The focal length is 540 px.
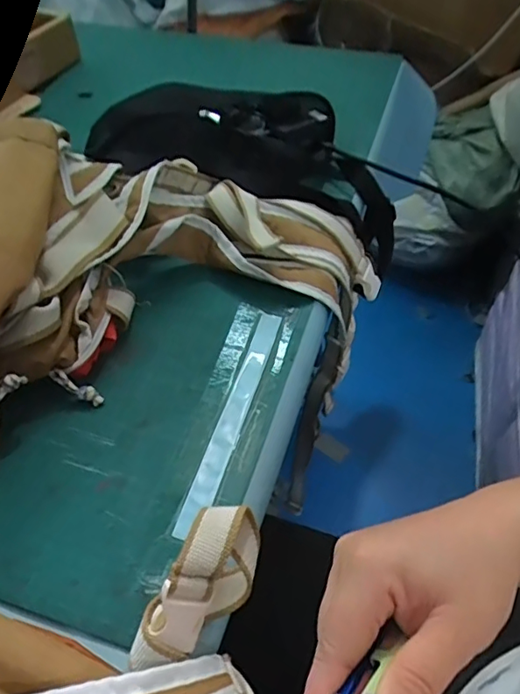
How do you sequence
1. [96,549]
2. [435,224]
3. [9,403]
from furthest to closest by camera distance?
[435,224] > [9,403] > [96,549]

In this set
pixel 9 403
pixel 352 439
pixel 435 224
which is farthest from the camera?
pixel 435 224

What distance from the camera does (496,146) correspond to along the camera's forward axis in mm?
1316

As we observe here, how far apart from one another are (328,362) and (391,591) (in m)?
0.39

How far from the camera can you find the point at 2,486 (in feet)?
1.27

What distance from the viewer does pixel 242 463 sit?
39.7cm

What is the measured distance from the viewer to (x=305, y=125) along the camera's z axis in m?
0.62

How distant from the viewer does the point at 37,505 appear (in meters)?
0.38

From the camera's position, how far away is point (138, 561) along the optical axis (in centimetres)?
35.1

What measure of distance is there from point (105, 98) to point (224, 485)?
0.64 metres

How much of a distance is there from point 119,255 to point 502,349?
917 mm

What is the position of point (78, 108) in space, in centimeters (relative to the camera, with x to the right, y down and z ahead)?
(-26.3, -34.5, 77.8)

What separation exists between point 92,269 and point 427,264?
47.16 inches

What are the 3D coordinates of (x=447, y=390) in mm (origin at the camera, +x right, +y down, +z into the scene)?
(483, 111, 1381)

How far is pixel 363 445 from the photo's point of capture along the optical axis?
49.70 inches

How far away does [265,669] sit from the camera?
534mm

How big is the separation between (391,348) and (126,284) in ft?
3.48

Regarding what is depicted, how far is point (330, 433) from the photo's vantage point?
4.091ft

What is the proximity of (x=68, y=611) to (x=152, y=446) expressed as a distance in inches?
4.74

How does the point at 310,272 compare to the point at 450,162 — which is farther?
the point at 450,162

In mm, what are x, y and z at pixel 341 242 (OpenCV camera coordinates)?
(84, -107, 549)

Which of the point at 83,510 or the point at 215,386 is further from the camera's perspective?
the point at 215,386

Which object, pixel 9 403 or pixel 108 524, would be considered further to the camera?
pixel 9 403
